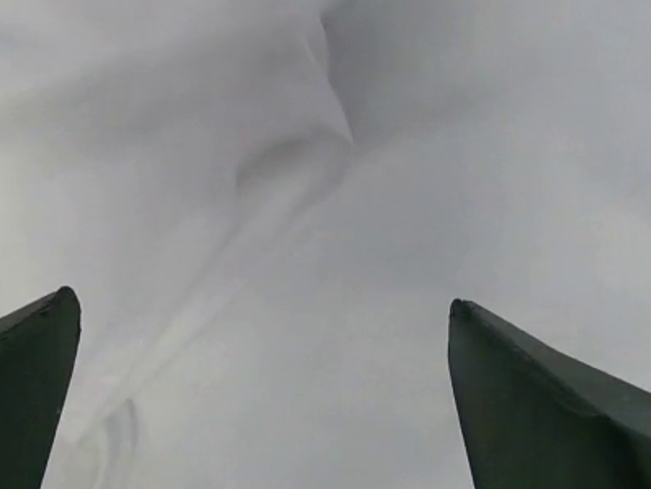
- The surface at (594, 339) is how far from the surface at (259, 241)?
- 16.3 centimetres
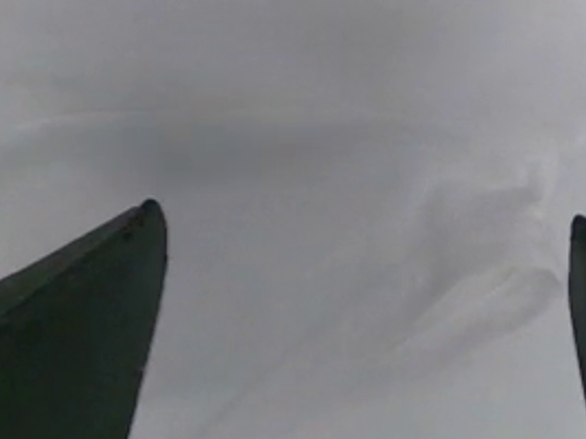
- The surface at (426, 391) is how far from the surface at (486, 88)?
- 10.1 centimetres
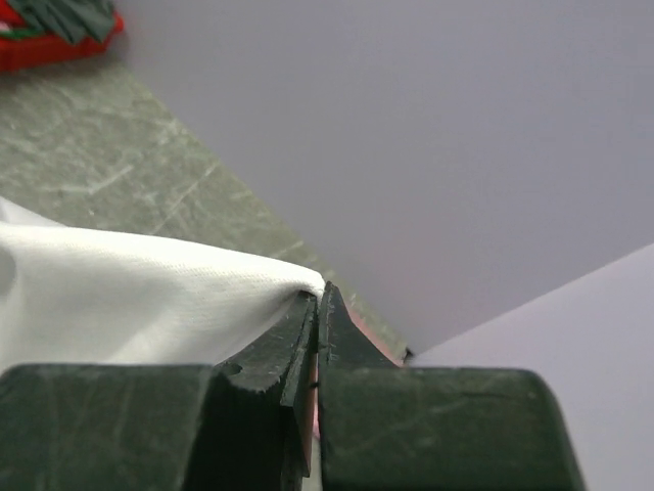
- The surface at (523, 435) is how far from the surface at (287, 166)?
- 78.2 centimetres
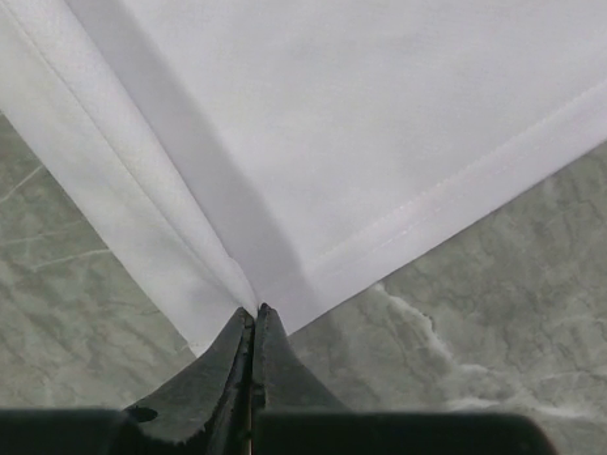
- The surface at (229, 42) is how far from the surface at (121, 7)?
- 3.3 centimetres
